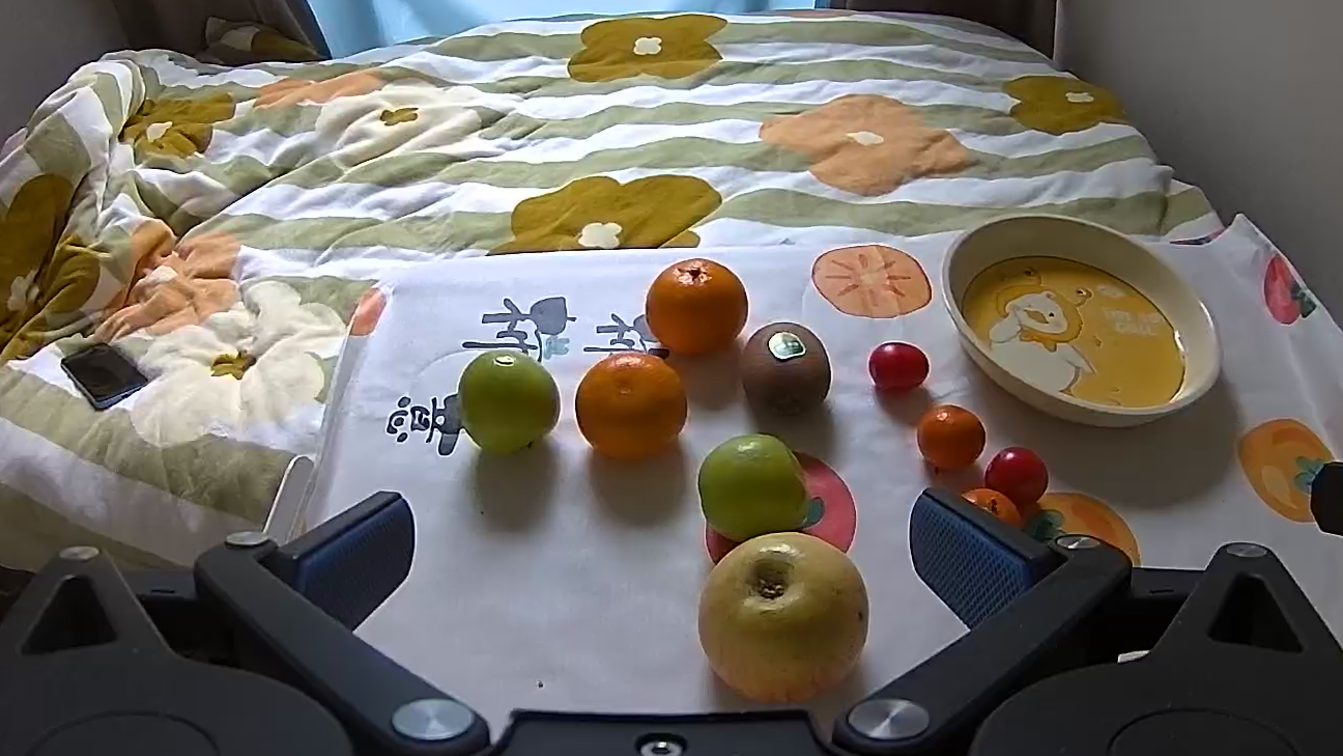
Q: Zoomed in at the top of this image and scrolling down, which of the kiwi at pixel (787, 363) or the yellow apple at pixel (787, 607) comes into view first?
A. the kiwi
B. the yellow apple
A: A
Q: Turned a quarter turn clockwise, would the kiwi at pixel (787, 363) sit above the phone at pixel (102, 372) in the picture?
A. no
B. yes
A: A
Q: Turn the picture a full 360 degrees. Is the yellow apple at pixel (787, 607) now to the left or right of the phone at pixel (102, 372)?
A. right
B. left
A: A
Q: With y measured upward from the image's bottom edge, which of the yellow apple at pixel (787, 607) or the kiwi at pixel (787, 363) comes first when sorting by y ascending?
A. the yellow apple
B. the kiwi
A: A
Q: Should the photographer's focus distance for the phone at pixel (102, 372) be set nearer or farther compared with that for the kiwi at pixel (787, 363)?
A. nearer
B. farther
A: B
